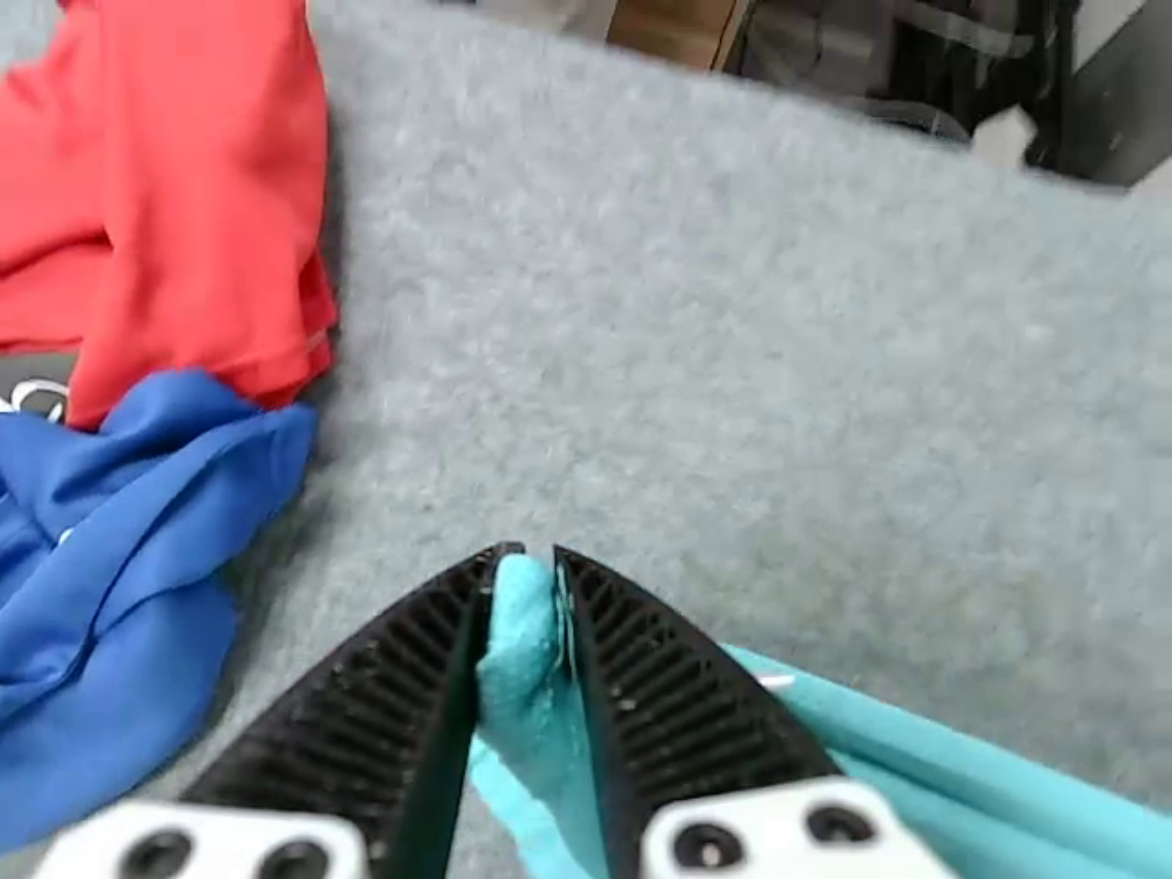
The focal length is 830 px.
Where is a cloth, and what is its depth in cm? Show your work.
Location: (123, 517)
Opposite edges: (157, 376), (157, 766)
Span in pixels = 766 - 376 = 390 px
True span ≈ 14.4 cm
Depth = focal length · true span / span in pixels = 830 · 14.4 / 390 = 30.6 cm
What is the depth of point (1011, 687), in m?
0.384
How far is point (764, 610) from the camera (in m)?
0.385
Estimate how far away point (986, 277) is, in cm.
47.2
